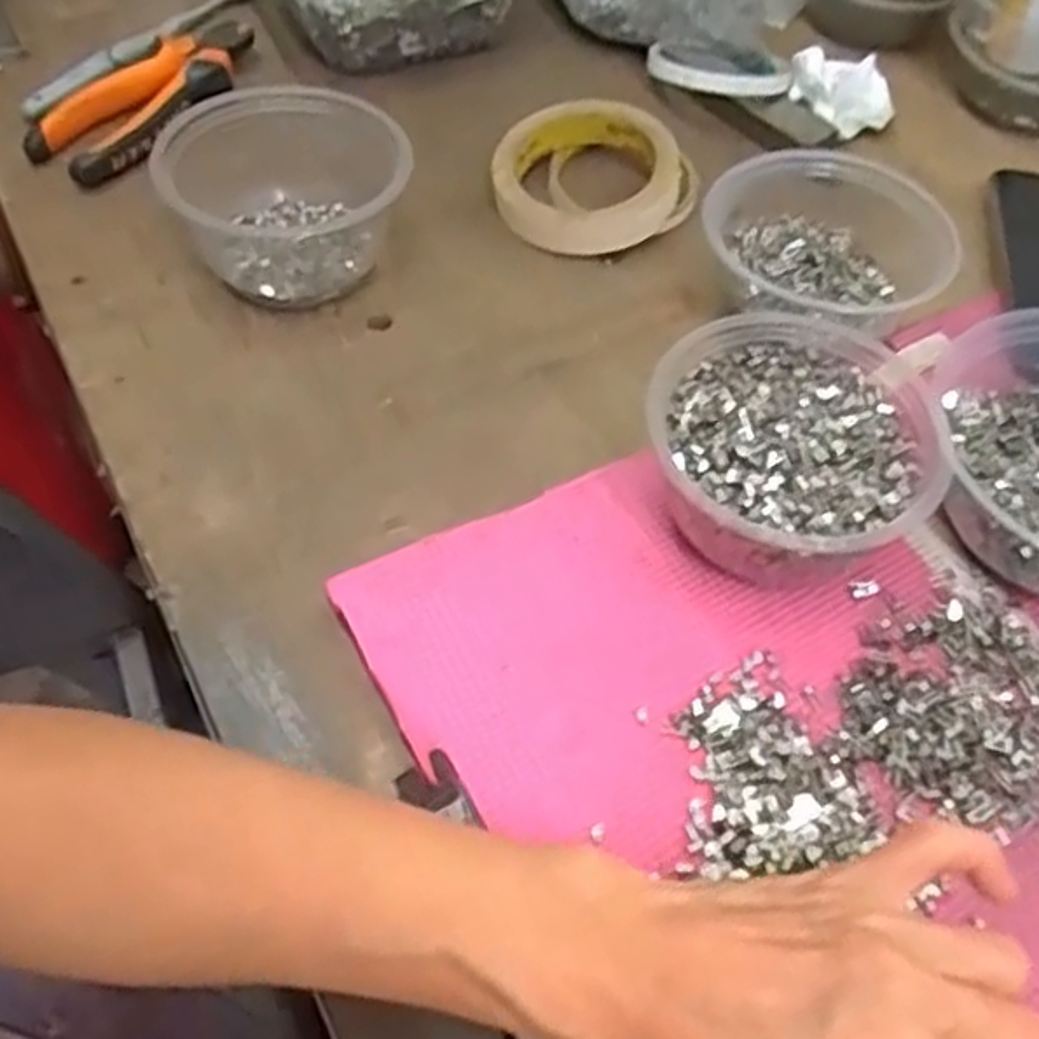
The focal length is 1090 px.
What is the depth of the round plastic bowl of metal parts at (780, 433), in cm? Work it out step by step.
Endpoints: (651, 449), (950, 449)
Real size ≈ 12.2 cm
Apparent size = 950 − 651 = 299 px
Distance = focal length × real size ÷ apparent size = 1090 × 12.2 ÷ 299 = 44.5 cm
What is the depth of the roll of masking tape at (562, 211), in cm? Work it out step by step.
Endpoints: (491, 180), (696, 180)
Real size ≈ 11.0 cm
Apparent size = 696 − 491 = 205 px
Distance = focal length × real size ÷ apparent size = 1090 × 11.0 ÷ 205 = 58.5 cm
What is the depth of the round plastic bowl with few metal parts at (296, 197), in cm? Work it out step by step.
Endpoints: (148, 170), (413, 170)
Real size ≈ 12.9 cm
Apparent size = 413 − 148 = 265 px
Distance = focal length × real size ÷ apparent size = 1090 × 12.9 ÷ 265 = 53.1 cm
